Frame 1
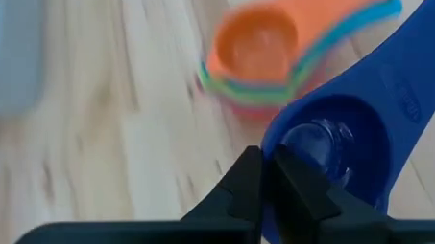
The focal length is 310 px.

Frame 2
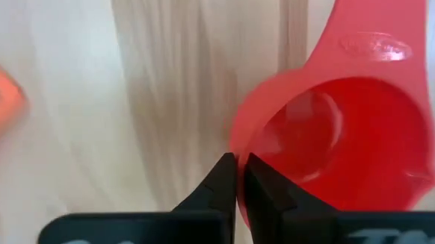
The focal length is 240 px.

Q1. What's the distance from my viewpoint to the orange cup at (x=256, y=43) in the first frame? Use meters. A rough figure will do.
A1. Depth: 0.22m.

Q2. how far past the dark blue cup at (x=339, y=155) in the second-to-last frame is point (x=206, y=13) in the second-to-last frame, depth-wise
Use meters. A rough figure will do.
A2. Just about 0.19m.

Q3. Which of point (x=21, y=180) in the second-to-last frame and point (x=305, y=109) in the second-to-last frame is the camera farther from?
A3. It's point (x=21, y=180) in the second-to-last frame.

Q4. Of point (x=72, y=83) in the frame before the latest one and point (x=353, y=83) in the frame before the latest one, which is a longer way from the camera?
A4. point (x=72, y=83) in the frame before the latest one

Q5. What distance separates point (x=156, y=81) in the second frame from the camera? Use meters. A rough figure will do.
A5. That's 0.14m.

